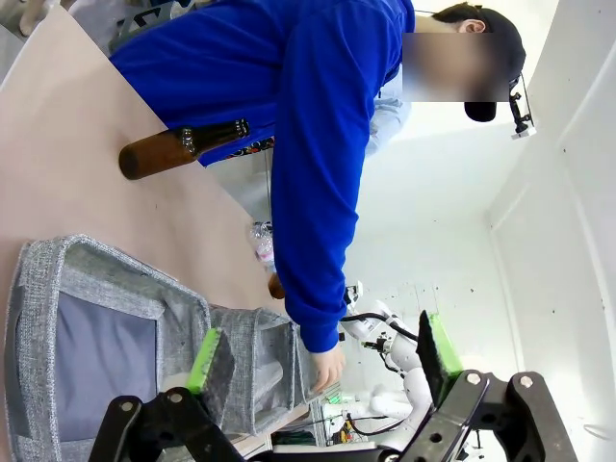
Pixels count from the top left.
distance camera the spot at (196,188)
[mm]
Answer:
Somewhere near 680 mm.
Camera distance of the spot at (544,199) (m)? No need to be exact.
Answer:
2.26 m or so.
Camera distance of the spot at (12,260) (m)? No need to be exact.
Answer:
0.24 m or so.
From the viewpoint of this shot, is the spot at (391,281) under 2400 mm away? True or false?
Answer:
false
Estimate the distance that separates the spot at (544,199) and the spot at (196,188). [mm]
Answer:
Around 2595 mm, point to point.
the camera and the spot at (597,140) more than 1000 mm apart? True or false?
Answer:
true
